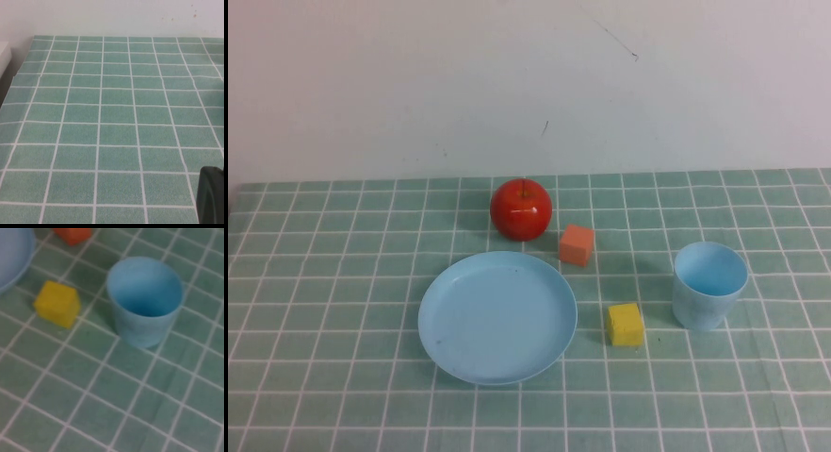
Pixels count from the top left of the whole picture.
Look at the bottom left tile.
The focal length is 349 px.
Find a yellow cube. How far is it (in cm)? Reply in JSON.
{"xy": [57, 304], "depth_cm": 37.5}
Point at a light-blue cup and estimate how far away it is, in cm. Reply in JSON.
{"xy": [144, 301], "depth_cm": 41.2}
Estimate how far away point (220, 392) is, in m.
0.391
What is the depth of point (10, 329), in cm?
39.2
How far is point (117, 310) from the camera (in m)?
0.341
